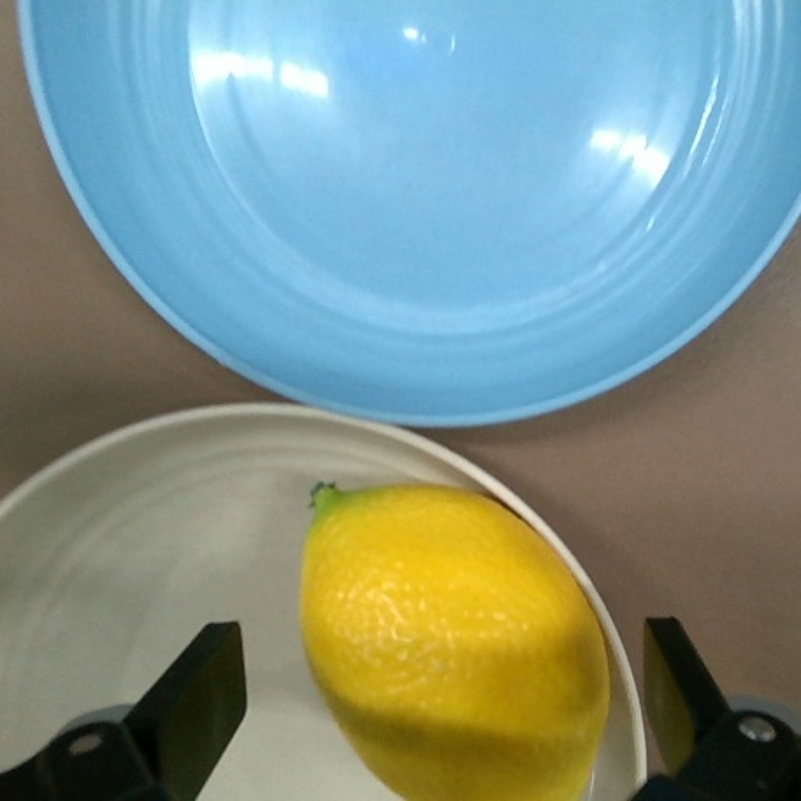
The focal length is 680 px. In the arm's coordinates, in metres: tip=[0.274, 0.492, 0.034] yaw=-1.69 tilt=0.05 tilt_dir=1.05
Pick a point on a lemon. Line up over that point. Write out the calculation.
Lemon: at (454, 649)
Going straight down, the gripper lands at: (446, 629)
Gap right in the picture: about 0.003 m
Gap up in the picture: about 0.005 m, ignoring height (the point only appears below the landing spot because of the viewpoint)
Picture right, in the arm's axes = (cos(yaw), sin(yaw)) = (cos(-1.69), sin(-1.69)) = (-0.119, -0.993)
Picture up, in the arm's axes = (-sin(yaw), cos(yaw)) = (0.993, -0.119)
Move = gap right * picture right + gap up * picture up = 0.003 * (-0.119, -0.993) + 0.005 * (0.993, -0.119) = (0.005, -0.004) m
New position = tip + move = (0.274, 0.492) + (0.005, -0.004) = (0.279, 0.488) m
Length of the move = sqrt(0.005^2 + (-0.004)^2) = 0.006 m
Lined up already (within 0.02 m)? 0.006 < 0.02, so yes
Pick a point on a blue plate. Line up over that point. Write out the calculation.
Blue plate: at (434, 169)
Going straight down, the gripper lands at: (446, 629)
Gap right in the picture: about -0.004 m
Gap up in the picture: about 0.115 m
Picture right, in the arm's axes = (cos(yaw), sin(yaw)) = (cos(-1.69), sin(-1.69)) = (-0.119, -0.993)
Picture up, in the arm's axes = (-sin(yaw), cos(yaw)) = (0.993, -0.119)
Move = gap right * picture right + gap up * picture up = -0.004 * (-0.119, -0.993) + 0.115 * (0.993, -0.119) = (0.115, -0.010) m
New position = tip + move = (0.274, 0.492) + (0.115, -0.010) = (0.389, 0.482) m
Length of the move = sqrt(0.115^2 + (-0.010)^2) = 0.115 m
Lined up already (within 0.02 m)? 0.115 >= 0.02, so no
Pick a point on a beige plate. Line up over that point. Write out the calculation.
Beige plate: at (83, 564)
Going straight down, the gripper lands at: (446, 629)
Gap right in the picture: about -0.105 m
Gap up in the picture: about 0.008 m
Picture right, in the arm's axes = (cos(yaw), sin(yaw)) = (cos(-1.69), sin(-1.69)) = (-0.119, -0.993)
Picture up, in the arm's axes = (-sin(yaw), cos(yaw)) = (0.993, -0.119)
Move = gap right * picture right + gap up * picture up = -0.105 * (-0.119, -0.993) + 0.008 * (0.993, -0.119) = (0.020, 0.103) m
New position = tip + move = (0.274, 0.492) + (0.020, 0.103) = (0.294, 0.595) m
Length of the move = sqrt(0.020^2 + 0.103^2) = 0.105 m
Lined up already (within 0.02 m)? 0.105 >= 0.02, so no
